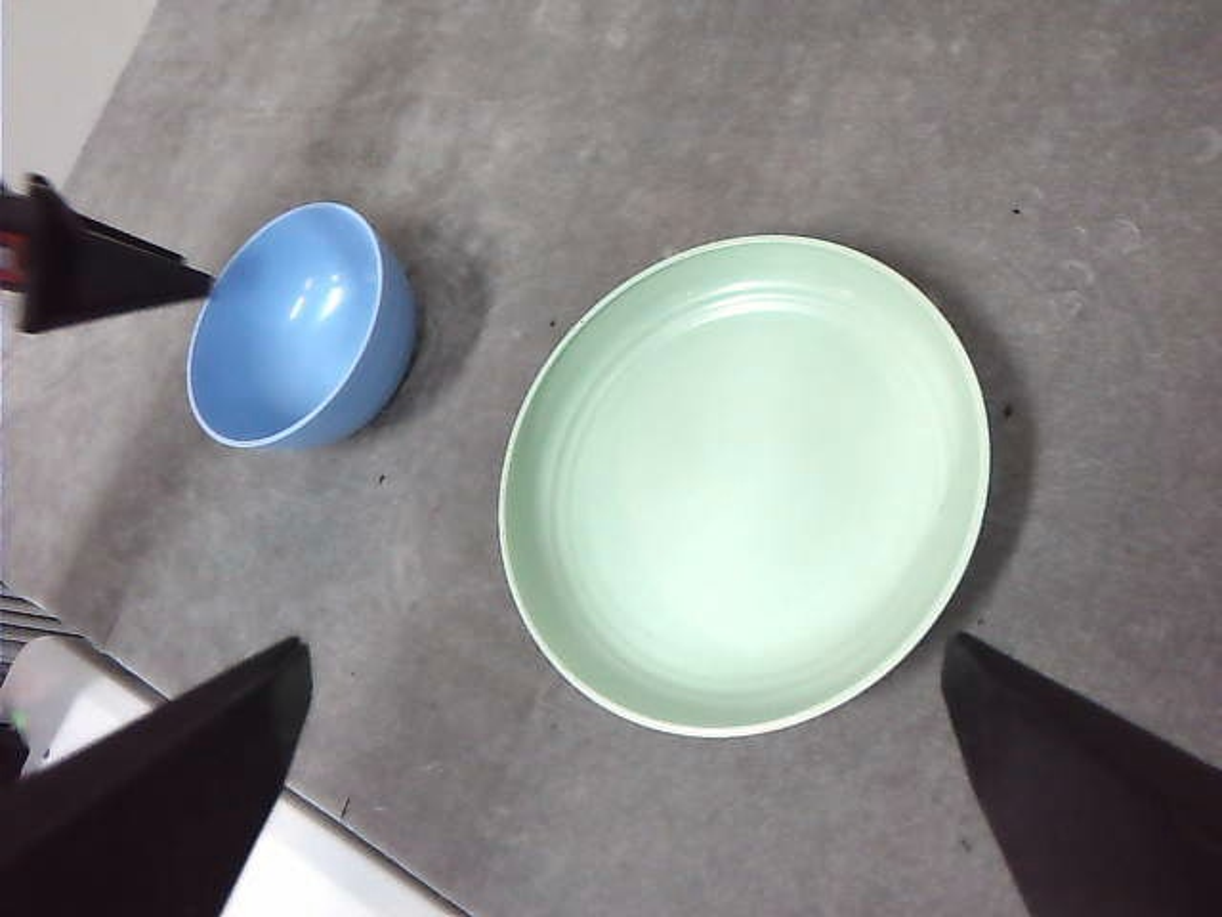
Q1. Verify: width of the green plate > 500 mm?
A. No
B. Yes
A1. A. No

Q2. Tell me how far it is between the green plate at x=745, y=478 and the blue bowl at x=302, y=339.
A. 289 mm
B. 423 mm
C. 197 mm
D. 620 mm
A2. A. 289 mm

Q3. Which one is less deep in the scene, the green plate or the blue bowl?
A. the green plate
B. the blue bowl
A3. A. the green plate

